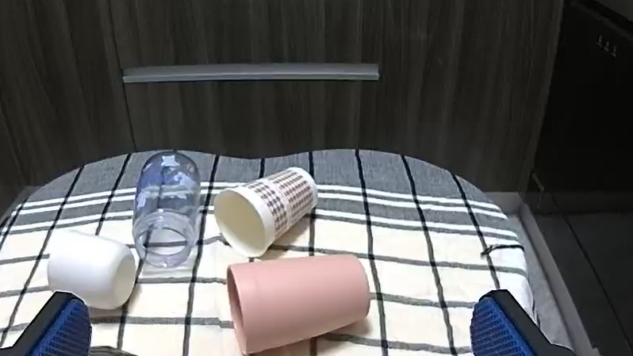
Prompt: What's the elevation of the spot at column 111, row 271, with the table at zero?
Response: 5.1 cm.

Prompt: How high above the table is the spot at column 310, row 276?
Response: 6.2 cm.

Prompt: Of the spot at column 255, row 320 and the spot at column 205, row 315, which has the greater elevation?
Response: The spot at column 255, row 320.

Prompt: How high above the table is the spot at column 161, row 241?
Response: 3.3 cm.

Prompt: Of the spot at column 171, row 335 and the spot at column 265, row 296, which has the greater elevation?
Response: The spot at column 265, row 296.

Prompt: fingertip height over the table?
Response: 23.5 cm.

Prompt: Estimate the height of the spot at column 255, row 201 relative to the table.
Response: 6.4 cm.

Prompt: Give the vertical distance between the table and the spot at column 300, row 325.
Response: 3.7 cm.

